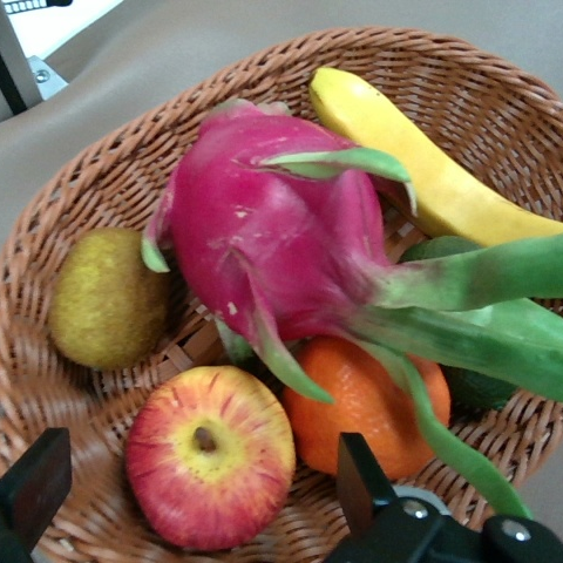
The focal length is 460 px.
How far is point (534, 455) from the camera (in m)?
0.20
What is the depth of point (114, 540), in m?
0.17
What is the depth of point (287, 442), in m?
0.18
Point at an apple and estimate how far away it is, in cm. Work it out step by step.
Position in the image: (210, 446)
Opposite edges: (171, 377), (252, 538)
Apparent size = √((252 − 171)² + (538 − 377)²) = 180 px
Physical size ≈ 6.7 cm
Depth = focal length × physical size / apparent size = 460 × 6.7 / 180 = 17.1 cm
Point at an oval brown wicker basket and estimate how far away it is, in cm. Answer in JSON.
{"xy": [489, 112], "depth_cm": 27.9}
